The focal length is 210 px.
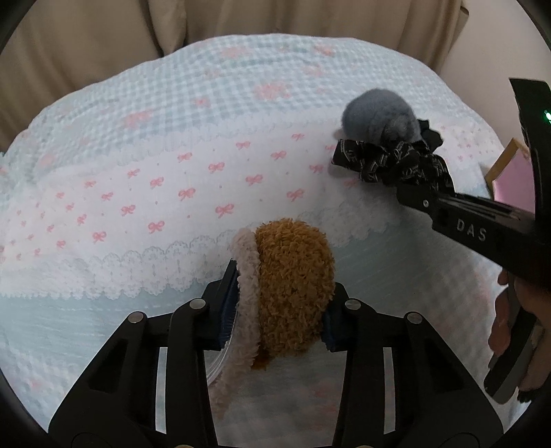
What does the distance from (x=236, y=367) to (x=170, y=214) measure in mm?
138

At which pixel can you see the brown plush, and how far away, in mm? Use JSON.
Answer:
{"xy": [292, 289], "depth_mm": 80}

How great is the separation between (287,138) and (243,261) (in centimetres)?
17.7

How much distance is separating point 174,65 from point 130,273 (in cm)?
41.2

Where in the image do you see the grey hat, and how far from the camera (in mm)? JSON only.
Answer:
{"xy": [378, 114], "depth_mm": 142}

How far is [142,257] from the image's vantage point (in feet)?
0.48

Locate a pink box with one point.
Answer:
(512, 179)

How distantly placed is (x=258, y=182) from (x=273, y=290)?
0.13 metres

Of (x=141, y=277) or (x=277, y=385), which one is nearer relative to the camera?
(x=277, y=385)

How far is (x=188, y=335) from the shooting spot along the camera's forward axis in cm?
5.8

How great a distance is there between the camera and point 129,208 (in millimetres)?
169

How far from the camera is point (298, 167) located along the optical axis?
0.21 meters

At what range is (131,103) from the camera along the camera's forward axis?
26.2cm

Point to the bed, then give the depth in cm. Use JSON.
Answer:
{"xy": [144, 192], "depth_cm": 17.9}

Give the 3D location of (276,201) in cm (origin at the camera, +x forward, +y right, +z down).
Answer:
(18.5, 0.1, -1.0)

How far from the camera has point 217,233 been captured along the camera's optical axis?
0.543ft

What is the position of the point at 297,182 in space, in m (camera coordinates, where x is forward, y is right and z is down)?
(0.198, 0.020, -0.029)

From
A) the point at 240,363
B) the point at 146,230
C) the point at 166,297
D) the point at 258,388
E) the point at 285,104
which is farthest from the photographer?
the point at 285,104

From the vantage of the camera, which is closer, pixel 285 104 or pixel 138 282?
pixel 138 282

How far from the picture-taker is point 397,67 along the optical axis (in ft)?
1.35

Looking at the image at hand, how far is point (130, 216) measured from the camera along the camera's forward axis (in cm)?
16.5

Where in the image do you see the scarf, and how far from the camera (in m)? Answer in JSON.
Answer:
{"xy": [388, 162], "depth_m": 0.133}
